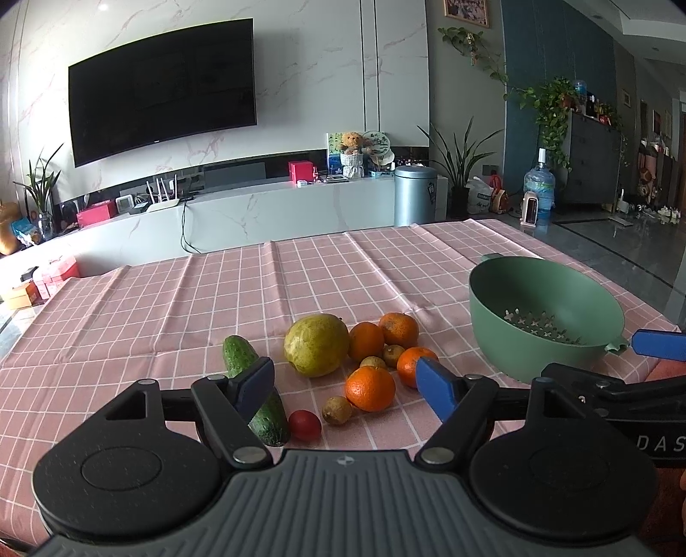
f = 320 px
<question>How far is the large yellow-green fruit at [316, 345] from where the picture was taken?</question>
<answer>Approx. 0.296 m.</answer>
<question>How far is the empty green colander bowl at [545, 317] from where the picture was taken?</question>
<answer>Approx. 0.375 m.</answer>
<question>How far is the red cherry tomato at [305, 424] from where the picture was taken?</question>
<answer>Approx. 0.246 m.</answer>
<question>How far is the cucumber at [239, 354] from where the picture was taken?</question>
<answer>Approx. 0.305 m.</answer>
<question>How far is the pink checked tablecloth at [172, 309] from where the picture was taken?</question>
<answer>Approx. 0.443 m.</answer>
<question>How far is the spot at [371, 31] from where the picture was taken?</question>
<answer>Approx. 1.578 m.</answer>
